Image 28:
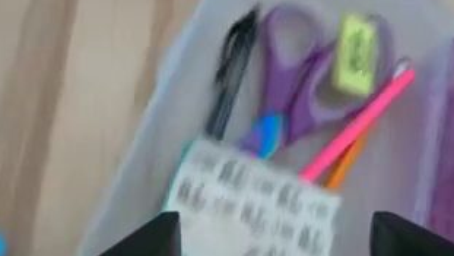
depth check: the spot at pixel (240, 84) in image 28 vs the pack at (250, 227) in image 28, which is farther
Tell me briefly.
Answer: It would be the spot at pixel (240, 84) in image 28.
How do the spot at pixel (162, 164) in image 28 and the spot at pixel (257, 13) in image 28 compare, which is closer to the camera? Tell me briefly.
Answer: The spot at pixel (162, 164) in image 28.
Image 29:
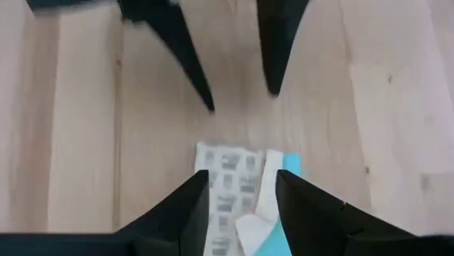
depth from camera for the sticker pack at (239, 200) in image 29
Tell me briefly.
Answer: About 7.2 in.
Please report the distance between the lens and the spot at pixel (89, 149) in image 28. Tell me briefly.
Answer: That's 8.5 in.
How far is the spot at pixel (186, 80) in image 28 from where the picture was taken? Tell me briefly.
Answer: 9.5 in, roughly.
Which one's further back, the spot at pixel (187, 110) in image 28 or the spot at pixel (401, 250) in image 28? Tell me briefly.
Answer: the spot at pixel (187, 110) in image 28
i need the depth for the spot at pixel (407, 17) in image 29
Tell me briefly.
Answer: Close to 9.9 in.
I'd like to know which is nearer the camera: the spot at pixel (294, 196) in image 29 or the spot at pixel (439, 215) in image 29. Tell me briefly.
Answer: It looks like the spot at pixel (294, 196) in image 29 is nearer.
